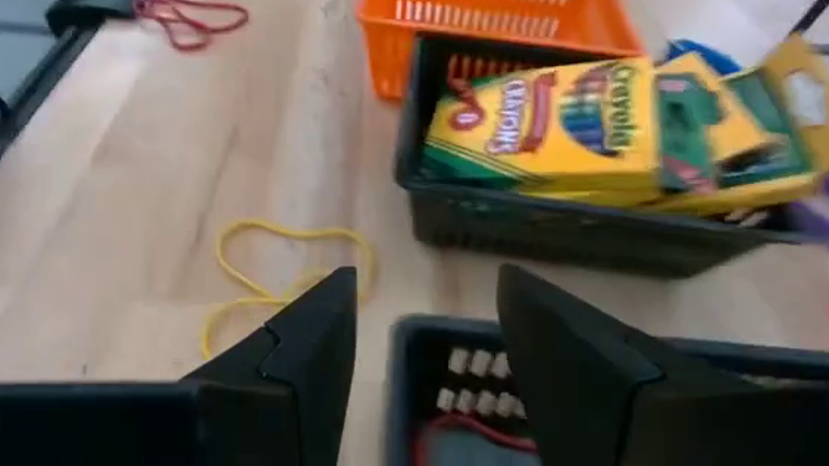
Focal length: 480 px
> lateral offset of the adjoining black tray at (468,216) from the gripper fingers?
right by 2.5 cm
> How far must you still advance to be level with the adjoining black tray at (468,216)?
8.3 cm
